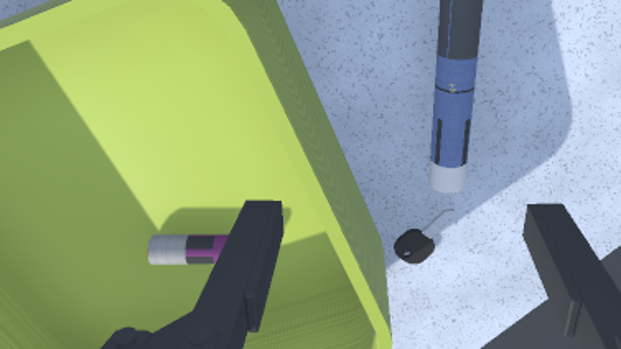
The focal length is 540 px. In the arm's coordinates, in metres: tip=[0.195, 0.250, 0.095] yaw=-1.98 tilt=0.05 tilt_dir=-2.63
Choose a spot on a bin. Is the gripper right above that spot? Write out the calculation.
Bin: pixel (76, 186)
Where the gripper would land: (385, 97)
Error right in the picture ~ -0.145 m
Error up in the picture ~ -0.043 m
Picture right, in the arm's axes = (cos(yaw), sin(yaw)) = (cos(-1.98), sin(-1.98)) = (-0.398, -0.917)
Picture up, in the arm's axes = (-sin(yaw), cos(yaw)) = (0.917, -0.398)
Move = error right * picture right + error up * picture up = -0.145 * (-0.398, -0.917) + (-0.043) * (0.917, -0.398) = (0.018, 0.150) m
Goal = tip + move = (0.195, 0.250) + (0.018, 0.150) = (0.213, 0.400) m
Length of the move = sqrt(0.018**2 + 0.150**2) = 0.151 m
Lined up (within 0.02 m)? 0.151 >= 0.02, so no
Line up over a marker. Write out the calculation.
Marker: pixel (460, 22)
Where the gripper would land: (385, 97)
Error right in the picture ~ 0.028 m
Error up in the picture ~ 0.039 m
Picture right, in the arm's axes = (cos(yaw), sin(yaw)) = (cos(-1.98), sin(-1.98)) = (-0.398, -0.917)
Picture up, in the arm's axes = (-sin(yaw), cos(yaw)) = (0.917, -0.398)
Move = error right * picture right + error up * picture up = 0.028 * (-0.398, -0.917) + 0.039 * (0.917, -0.398) = (0.025, -0.041) m
Goal = tip + move = (0.195, 0.250) + (0.025, -0.041) = (0.220, 0.209) m
Length of the move = sqrt(0.025**2 + (-0.041)**2) = 0.048 m
Lined up already (within 0.02 m)? 0.048 >= 0.02, so no
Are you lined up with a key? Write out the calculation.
Key: pixel (420, 239)
Where the gripper would land: (385, 97)
Error right in the picture ~ 0.020 m
Error up in the picture ~ -0.078 m
Picture right, in the arm's axes = (cos(yaw), sin(yaw)) = (cos(-1.98), sin(-1.98)) = (-0.398, -0.917)
Picture up, in the arm's axes = (-sin(yaw), cos(yaw)) = (0.917, -0.398)
Move = error right * picture right + error up * picture up = 0.020 * (-0.398, -0.917) + (-0.078) * (0.917, -0.398) = (-0.079, 0.013) m
Goal = tip + move = (0.195, 0.250) + (-0.079, 0.013) = (0.116, 0.263) m
Length of the move = sqrt((-0.079)**2 + 0.013**2) = 0.080 m
Lined up (within 0.02 m)? 0.080 >= 0.02, so no
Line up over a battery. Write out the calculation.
Battery: pixel (185, 249)
Where the gripper would land: (385, 97)
Error right in the picture ~ -0.096 m
Error up in the picture ~ -0.071 m
Picture right, in the arm's axes = (cos(yaw), sin(yaw)) = (cos(-1.98), sin(-1.98)) = (-0.398, -0.917)
Picture up, in the arm's axes = (-sin(yaw), cos(yaw)) = (0.917, -0.398)
Move = error right * picture right + error up * picture up = -0.096 * (-0.398, -0.917) + (-0.071) * (0.917, -0.398) = (-0.027, 0.116) m
Goal = tip + move = (0.195, 0.250) + (-0.027, 0.116) = (0.168, 0.366) m
Length of the move = sqrt((-0.027)**2 + 0.116**2) = 0.119 m
Lined up already (within 0.02 m)? 0.119 >= 0.02, so no
